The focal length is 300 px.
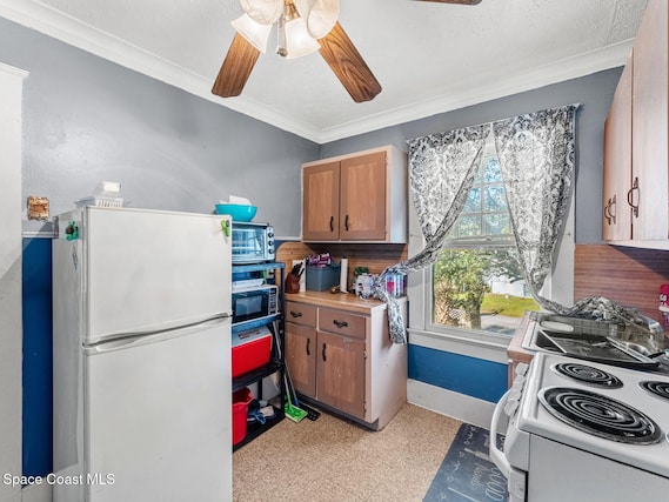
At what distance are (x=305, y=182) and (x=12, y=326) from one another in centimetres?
226

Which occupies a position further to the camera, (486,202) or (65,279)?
(486,202)

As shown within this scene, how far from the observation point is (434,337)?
2.54 metres

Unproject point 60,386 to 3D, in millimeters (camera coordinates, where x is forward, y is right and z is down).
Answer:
(1497, -1368, 674)

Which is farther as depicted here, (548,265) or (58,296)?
(548,265)

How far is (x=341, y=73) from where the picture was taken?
4.63 ft

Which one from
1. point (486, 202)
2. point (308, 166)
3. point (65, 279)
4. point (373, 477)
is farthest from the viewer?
point (308, 166)

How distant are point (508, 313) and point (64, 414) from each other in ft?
9.16

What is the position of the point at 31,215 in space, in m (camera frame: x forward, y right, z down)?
(1.54, -1.56, -0.18)

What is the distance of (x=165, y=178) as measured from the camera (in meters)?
2.05

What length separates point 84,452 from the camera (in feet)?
4.02

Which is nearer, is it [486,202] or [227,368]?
[227,368]

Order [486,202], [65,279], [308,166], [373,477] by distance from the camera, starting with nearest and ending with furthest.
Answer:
[65,279] < [373,477] < [486,202] < [308,166]

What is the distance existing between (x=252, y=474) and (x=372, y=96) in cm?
230

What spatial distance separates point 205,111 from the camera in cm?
227

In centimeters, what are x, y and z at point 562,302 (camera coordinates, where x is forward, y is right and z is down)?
(203, 152, 34)

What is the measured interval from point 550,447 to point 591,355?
2.26ft

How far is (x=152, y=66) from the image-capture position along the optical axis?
1948 millimetres

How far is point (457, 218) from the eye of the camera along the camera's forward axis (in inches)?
94.4

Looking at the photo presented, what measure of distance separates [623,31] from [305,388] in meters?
3.13

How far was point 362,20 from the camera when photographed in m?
1.61

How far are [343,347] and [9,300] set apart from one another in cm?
194

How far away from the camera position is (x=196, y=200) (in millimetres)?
2232
